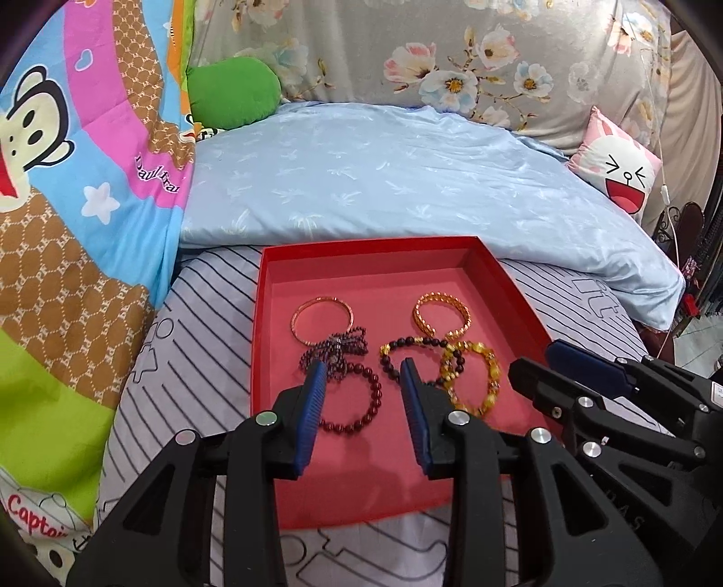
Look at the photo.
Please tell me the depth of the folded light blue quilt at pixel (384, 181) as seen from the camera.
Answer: The folded light blue quilt at pixel (384, 181) appears at a camera distance of 41.0 centimeters.
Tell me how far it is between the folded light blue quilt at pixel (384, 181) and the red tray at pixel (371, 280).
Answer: Taking depth into account, the folded light blue quilt at pixel (384, 181) and the red tray at pixel (371, 280) are 19.5 centimeters apart.
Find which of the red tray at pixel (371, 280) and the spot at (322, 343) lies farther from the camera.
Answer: Given the red tray at pixel (371, 280) and the spot at (322, 343), the farther one from the lens is the red tray at pixel (371, 280).
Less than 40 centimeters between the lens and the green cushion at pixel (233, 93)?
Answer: no
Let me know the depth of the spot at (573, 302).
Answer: In this image, the depth of the spot at (573, 302) is roughly 30.4 centimeters.
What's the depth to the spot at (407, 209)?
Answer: From the viewpoint of this photo, the spot at (407, 209) is 35.7 centimeters away.
